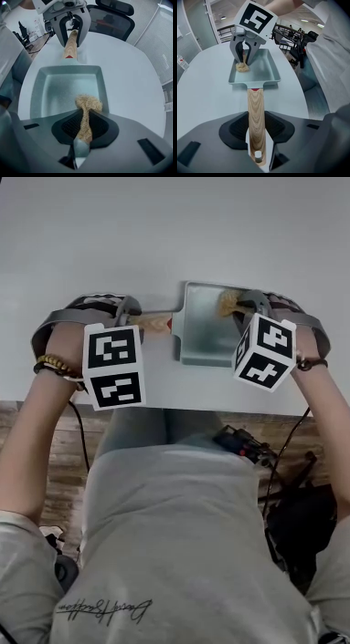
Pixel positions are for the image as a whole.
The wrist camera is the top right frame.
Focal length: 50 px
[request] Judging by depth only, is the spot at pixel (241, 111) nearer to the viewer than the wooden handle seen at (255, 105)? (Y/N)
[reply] N
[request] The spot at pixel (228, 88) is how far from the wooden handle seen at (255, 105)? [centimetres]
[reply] 11.9 centimetres
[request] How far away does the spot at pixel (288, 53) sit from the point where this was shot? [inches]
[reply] 59.4 inches
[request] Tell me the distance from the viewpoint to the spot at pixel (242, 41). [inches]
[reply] 4.6 inches
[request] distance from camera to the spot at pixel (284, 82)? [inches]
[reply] 7.7 inches
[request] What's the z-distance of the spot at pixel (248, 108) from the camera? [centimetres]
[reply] 9.8 centimetres
